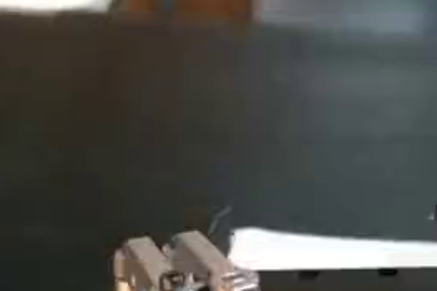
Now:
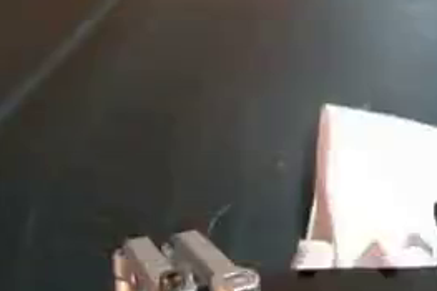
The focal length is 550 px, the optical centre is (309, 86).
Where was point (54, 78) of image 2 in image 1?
out of view
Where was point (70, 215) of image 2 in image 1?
out of view
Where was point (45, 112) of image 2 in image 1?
out of view
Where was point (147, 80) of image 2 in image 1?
out of view
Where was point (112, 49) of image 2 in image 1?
out of view
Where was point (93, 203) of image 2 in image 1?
out of view
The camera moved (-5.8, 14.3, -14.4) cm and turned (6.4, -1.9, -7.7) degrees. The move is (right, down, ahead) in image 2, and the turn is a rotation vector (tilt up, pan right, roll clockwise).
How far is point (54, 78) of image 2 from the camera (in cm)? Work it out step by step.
Same point in image 1: out of view, so can't triangulate
Depth by eye ≈ 30.0 cm
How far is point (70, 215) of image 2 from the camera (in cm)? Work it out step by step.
Same point in image 1: out of view, so can't triangulate
Depth by eye ≈ 22.3 cm
